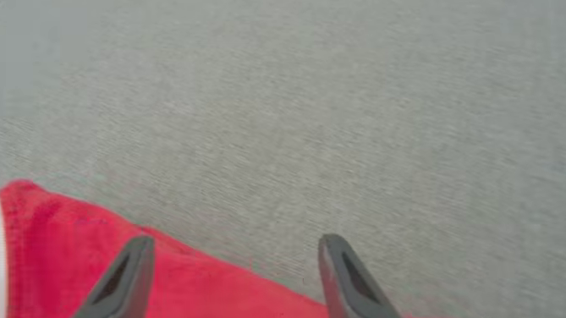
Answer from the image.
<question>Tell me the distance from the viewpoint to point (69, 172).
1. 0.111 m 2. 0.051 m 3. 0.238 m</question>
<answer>3. 0.238 m</answer>
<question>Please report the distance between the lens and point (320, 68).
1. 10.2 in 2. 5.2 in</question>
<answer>1. 10.2 in</answer>
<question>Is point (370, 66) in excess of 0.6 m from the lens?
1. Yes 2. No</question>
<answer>2. No</answer>
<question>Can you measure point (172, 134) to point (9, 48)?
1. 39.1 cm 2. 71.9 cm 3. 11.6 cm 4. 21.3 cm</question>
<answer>4. 21.3 cm</answer>
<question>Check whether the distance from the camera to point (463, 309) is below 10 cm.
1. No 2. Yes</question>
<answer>1. No</answer>
